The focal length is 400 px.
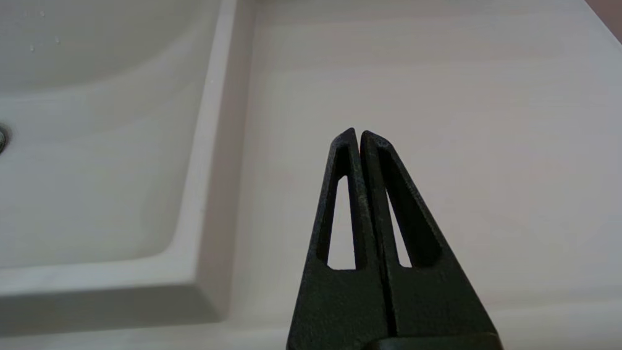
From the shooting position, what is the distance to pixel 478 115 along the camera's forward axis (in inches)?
13.10

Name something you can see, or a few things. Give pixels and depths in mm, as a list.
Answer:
- counter [461, 92]: 350 mm
- basin [60, 121]: 438 mm

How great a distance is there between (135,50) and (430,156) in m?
0.34

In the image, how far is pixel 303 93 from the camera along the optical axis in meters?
0.36

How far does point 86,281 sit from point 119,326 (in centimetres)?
5.0

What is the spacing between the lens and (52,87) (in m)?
0.47

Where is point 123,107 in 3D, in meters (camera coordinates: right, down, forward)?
(-0.199, -0.072, 0.431)

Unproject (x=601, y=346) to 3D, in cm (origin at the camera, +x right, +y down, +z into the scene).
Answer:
(16.9, 10.0, 22.2)

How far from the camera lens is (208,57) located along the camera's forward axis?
1.097 feet

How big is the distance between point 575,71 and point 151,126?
41.4 centimetres

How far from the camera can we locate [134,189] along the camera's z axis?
35.6 centimetres

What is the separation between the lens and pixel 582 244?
0.26m

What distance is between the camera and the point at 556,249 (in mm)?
258

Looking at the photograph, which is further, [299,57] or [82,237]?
[299,57]

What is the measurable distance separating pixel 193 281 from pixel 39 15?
1.229 feet

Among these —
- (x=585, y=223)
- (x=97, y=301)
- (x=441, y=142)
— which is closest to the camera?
(x=97, y=301)

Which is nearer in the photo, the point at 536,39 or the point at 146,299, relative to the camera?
the point at 146,299

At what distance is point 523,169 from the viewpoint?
0.976 ft
